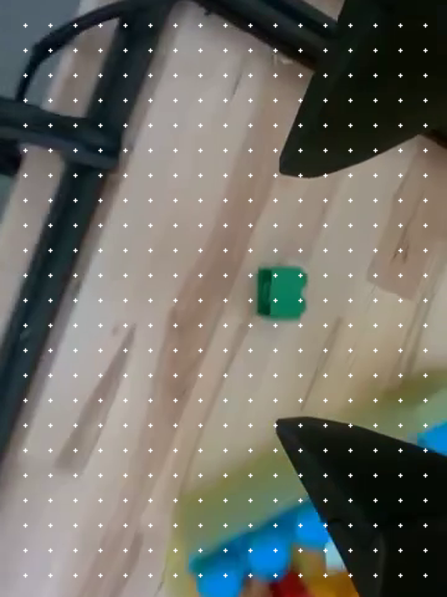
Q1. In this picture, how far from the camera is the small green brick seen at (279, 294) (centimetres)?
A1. 25.1 centimeters

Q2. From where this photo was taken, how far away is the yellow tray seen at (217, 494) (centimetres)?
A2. 27.8 centimeters

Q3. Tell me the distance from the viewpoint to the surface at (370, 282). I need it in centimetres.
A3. 29.1 centimeters

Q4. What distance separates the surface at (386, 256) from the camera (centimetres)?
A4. 29.2 centimeters

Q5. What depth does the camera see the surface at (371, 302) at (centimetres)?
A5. 29.2 centimeters

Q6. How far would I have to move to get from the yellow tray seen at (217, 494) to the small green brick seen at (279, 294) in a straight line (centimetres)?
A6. 14.9 centimeters

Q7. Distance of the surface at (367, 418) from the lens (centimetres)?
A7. 29.0 centimeters

